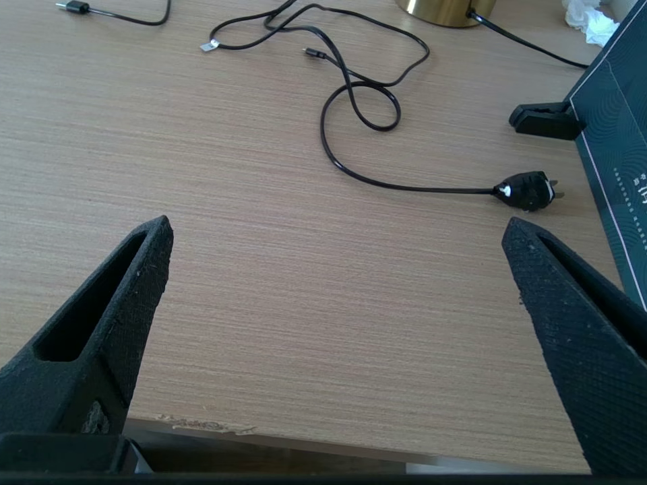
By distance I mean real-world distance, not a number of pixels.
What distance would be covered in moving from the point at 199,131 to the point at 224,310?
159mm

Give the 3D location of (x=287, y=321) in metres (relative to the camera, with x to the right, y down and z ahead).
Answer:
(-0.023, 0.050, 0.276)

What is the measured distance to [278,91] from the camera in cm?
39.2

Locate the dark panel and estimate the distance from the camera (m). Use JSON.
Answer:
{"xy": [646, 168], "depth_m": 0.324}

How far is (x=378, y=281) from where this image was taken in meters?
0.301

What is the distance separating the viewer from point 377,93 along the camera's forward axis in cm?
40.8

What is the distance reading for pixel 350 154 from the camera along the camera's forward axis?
361 mm

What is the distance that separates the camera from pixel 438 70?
44.0 centimetres

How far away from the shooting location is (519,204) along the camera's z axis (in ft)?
1.139

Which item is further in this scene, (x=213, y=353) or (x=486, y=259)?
(x=486, y=259)

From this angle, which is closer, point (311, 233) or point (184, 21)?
point (311, 233)

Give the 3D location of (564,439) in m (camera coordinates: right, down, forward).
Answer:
(0.141, 0.116, 0.262)

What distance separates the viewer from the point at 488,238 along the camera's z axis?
1.098ft

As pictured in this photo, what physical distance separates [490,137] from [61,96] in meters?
0.370

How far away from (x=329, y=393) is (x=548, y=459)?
0.427 feet

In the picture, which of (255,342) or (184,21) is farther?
(184,21)

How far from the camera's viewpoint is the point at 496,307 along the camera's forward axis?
30.3cm

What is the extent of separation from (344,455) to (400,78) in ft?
1.089
